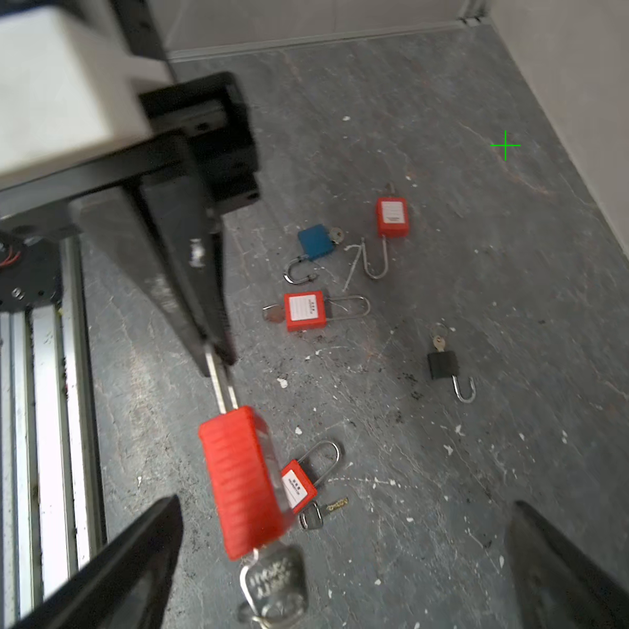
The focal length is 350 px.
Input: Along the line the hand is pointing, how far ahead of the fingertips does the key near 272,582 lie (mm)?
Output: The key near 272,582: 8 mm.
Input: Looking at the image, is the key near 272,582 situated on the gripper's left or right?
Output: Looks like left.
